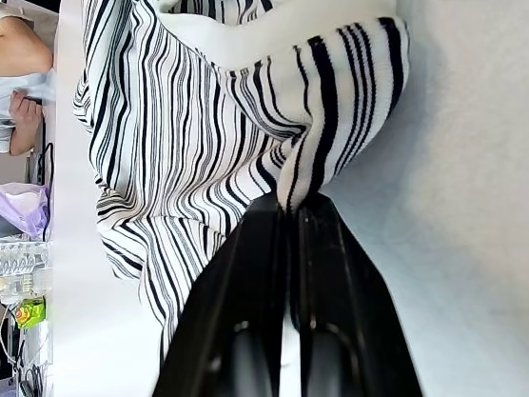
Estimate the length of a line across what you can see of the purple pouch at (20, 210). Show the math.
Real span ≈ 10.0 cm
Endpoints: (20, 229), (22, 183)
Span in pixels = √((22 - 20)² + (229 - 183)²) = 46 px
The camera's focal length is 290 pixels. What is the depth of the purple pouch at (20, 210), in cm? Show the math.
Distance from the camera = focal length · real span / span in pixels = 290 · 10.0 / 46 = 63.0 cm
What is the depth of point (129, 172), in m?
0.230
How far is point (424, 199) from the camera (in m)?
0.082
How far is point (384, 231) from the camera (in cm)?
8.8
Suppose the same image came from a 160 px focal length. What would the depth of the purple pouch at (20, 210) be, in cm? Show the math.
Distance from the camera = focal length · real span / span in pixels = 160 · 10.0 / 46 = 34.8 cm
